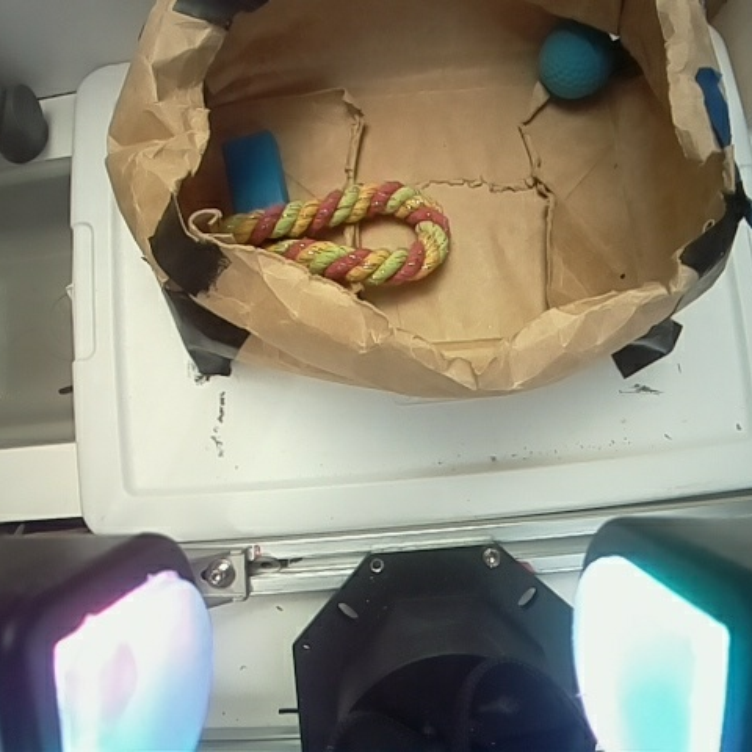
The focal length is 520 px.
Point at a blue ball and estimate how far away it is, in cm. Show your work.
Position in the image: (575, 58)
Edge pixels: (541, 50), (609, 73)
Size in pixels = sqrt((609 - 541)^2 + (73 - 50)^2) = 72 px
Real size: about 3.9 cm
Depth = focal length * real size / size in pixels = 520 * 3.9 / 72 = 28.2 cm
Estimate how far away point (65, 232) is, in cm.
31.6
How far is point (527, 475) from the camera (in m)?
0.275
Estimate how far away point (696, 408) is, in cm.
27.7
